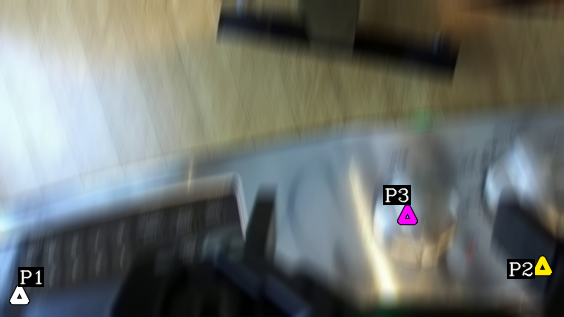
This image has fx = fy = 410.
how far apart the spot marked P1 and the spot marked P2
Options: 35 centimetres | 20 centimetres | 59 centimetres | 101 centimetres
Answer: 35 centimetres
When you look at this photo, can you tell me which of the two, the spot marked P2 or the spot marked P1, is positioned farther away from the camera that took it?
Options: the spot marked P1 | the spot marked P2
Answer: the spot marked P1
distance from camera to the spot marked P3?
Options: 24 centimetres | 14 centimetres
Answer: 24 centimetres
